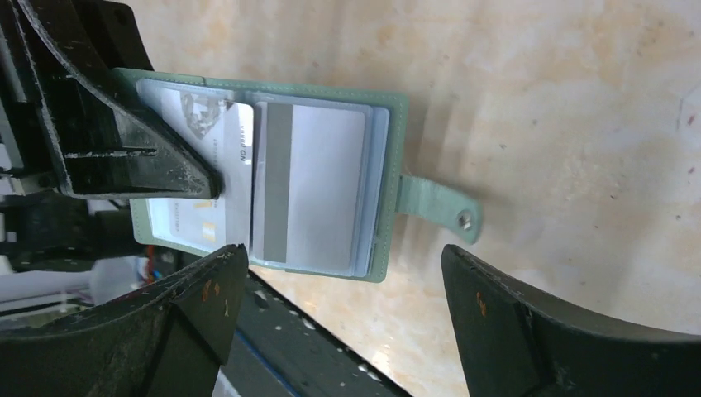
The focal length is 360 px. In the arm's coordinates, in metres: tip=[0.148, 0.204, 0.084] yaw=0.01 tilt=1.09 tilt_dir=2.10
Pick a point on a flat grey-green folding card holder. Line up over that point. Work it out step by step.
Flat grey-green folding card holder: at (394, 166)
Going straight down, the gripper lands at: (433, 238)
Error right in the picture ≈ 0.002 m
Error up in the picture ≈ 0.038 m
Picture right, in the arm's axes = (cos(yaw), sin(yaw)) = (cos(0.01), sin(0.01)) = (1.000, 0.010)
Picture up, in the arm's axes = (-sin(yaw), cos(yaw)) = (-0.010, 1.000)
Move = error right · picture right + error up · picture up = 0.002 · (1.000, 0.010) + 0.038 · (-0.010, 1.000) = (0.002, 0.038) m
Goal = tip + move = (0.148, 0.204) + (0.002, 0.038) = (0.150, 0.242) m
Distance to move = √(0.002² + 0.038²) = 0.038 m
Lined up already (within 0.02 m)? 0.038 ≥ 0.02, so no
